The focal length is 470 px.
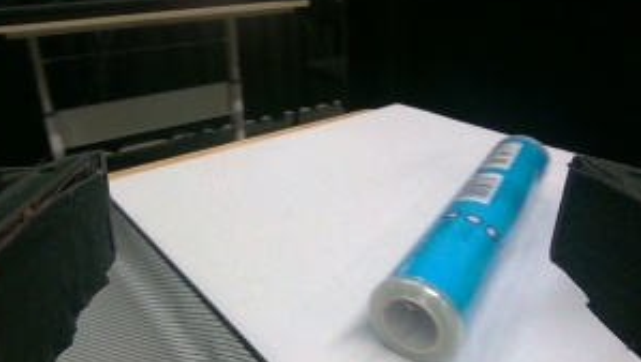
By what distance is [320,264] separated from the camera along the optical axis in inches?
15.57

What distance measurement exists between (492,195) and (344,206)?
0.156 metres

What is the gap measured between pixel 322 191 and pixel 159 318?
0.774ft

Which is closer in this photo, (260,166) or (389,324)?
(389,324)

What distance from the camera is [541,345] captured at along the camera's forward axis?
31.5 centimetres

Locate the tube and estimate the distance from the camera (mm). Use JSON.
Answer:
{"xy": [461, 243], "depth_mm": 319}

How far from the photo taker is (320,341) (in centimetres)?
31.7

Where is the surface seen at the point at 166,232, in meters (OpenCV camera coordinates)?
(-0.149, 0.049, 0.441)

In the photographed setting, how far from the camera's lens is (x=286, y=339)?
1.043 ft

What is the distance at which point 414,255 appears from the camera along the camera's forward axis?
0.306 m

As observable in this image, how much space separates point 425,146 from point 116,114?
1.473m

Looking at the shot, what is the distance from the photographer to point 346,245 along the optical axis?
0.423m

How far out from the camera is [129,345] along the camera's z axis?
30.8 cm

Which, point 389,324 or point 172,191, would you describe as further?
point 172,191

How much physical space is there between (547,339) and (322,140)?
1.351ft

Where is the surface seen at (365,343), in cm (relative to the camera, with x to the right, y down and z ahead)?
(2.9, 10.7, 31.5)

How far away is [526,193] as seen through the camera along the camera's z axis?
41.5cm

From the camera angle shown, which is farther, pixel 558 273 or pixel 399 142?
pixel 399 142
